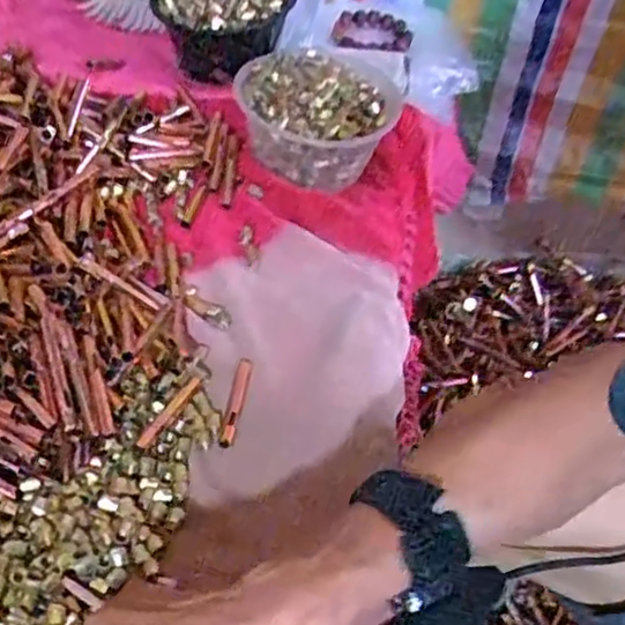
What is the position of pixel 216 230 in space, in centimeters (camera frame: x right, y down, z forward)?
(-9.6, -7.9, 77.3)

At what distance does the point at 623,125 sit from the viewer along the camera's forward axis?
1.14m

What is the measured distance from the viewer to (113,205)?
79.8cm

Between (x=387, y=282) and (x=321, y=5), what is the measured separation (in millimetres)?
521

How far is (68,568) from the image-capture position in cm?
48.1

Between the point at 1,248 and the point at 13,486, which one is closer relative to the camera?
the point at 13,486

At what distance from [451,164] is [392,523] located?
38.43 inches

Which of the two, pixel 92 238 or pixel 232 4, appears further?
pixel 232 4

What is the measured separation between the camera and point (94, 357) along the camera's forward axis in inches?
23.04

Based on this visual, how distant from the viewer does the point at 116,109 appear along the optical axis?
816mm

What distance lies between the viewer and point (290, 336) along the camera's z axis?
0.68 metres

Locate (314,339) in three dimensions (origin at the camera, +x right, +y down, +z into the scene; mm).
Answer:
(1, 24, 679)

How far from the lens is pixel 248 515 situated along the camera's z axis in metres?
0.54

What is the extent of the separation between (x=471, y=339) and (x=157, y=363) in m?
0.70

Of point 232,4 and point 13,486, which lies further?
point 232,4

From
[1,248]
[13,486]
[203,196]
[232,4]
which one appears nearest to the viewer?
[13,486]

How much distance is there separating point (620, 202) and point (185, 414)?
0.93m

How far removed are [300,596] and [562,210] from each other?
1065 mm

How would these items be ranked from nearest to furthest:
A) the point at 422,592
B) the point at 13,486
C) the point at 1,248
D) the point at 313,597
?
the point at 313,597, the point at 422,592, the point at 13,486, the point at 1,248

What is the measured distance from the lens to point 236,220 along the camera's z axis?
0.79m

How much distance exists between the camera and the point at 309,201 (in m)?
0.80

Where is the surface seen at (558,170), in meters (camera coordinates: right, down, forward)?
(0.359, -0.205, 1.226)

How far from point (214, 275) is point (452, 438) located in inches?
14.16
